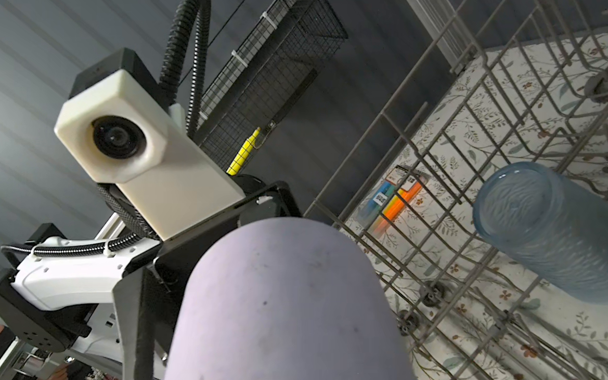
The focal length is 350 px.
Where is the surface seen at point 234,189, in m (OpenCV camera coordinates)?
(-0.039, 0.000, 0.192)

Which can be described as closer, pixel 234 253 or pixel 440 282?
pixel 234 253

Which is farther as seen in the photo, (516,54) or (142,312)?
(516,54)

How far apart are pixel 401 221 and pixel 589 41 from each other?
0.385 meters

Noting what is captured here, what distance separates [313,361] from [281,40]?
718 millimetres

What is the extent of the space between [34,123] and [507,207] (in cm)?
75.1

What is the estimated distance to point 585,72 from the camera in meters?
0.543

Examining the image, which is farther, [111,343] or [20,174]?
[20,174]

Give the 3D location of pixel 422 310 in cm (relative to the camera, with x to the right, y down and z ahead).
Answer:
(16.5, 16.0, 48.4)

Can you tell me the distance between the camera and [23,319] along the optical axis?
0.373m

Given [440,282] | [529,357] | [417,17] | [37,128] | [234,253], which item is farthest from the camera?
[417,17]

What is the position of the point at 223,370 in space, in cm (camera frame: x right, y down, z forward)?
(-1.7, 3.6, 7.1)

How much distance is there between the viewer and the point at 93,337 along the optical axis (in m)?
0.420

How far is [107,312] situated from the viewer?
0.422m

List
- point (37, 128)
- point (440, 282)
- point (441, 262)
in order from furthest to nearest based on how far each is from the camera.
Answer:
1. point (37, 128)
2. point (441, 262)
3. point (440, 282)

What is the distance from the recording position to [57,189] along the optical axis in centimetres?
66.7

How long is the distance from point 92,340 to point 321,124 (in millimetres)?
584

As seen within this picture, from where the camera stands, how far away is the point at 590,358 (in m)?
0.320

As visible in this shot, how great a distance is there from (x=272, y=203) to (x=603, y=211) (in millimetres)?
266

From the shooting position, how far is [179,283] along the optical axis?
0.174 metres

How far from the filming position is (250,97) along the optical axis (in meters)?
0.695

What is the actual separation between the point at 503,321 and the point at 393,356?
1.143 ft

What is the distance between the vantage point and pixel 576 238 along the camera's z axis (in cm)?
25.9
